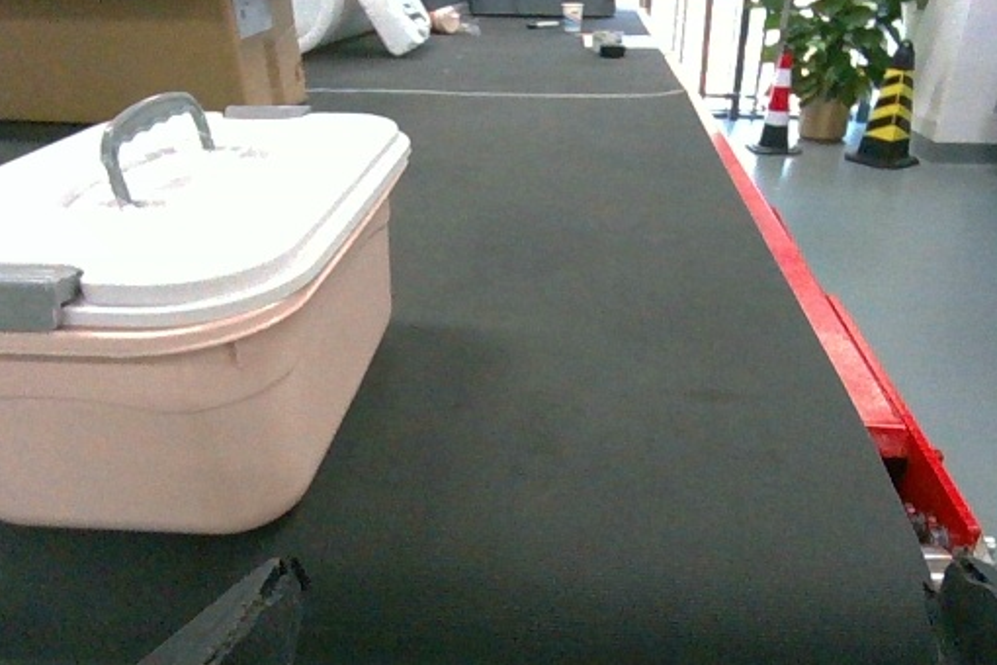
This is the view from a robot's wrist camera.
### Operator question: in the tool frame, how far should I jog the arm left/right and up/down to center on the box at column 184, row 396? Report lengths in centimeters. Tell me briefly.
Shift 17.6 centimetres to the left and 10.6 centimetres down.

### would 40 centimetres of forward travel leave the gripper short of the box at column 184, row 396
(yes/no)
No.

